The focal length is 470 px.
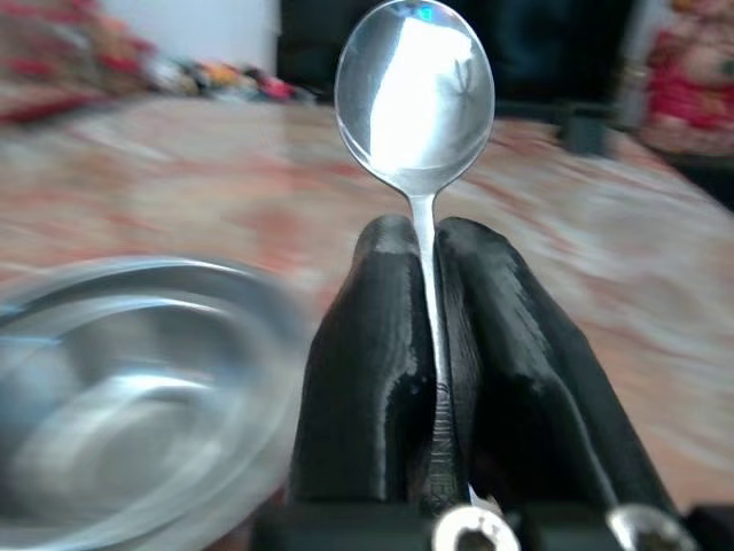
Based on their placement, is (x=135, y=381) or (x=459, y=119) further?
(x=135, y=381)

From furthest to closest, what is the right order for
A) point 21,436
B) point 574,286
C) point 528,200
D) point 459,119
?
1. point 528,200
2. point 574,286
3. point 21,436
4. point 459,119

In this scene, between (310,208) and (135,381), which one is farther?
(310,208)

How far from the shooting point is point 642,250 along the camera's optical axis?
36.9cm

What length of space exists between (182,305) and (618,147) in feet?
2.041

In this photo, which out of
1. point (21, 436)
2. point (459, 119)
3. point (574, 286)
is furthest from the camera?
point (574, 286)

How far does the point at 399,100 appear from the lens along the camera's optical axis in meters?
0.117

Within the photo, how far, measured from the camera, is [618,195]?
0.478 m

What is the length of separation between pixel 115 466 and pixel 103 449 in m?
0.010

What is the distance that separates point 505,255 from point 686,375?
0.228 metres

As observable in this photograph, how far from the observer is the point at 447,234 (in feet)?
0.291

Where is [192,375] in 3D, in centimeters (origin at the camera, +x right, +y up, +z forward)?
(-7.4, -4.5, 19.8)

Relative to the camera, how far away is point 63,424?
0.178m

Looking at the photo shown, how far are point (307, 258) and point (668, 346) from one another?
227 mm

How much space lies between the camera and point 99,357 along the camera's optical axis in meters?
0.195

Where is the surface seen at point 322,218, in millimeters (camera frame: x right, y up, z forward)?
(-36, 42, 385)

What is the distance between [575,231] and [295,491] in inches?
15.31

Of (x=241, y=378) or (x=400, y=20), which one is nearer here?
(x=400, y=20)

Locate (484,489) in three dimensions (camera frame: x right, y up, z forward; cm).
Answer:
(1.8, -3.3, 6.9)

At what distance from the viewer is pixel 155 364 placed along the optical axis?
19.9cm

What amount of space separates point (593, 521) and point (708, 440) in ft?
0.661

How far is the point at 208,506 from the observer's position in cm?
14.3

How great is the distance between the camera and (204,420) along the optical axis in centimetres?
18.2
